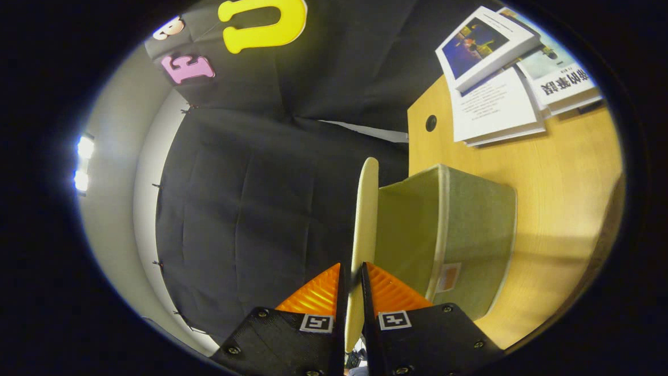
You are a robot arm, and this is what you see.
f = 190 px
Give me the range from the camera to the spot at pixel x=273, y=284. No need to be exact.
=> 86 centimeters.
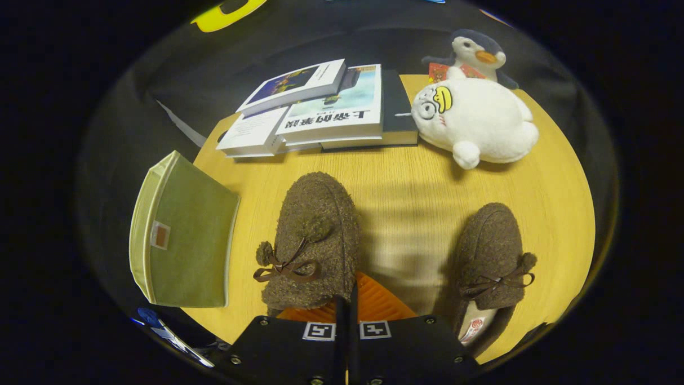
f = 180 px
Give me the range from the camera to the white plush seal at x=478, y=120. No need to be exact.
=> 16 centimeters.
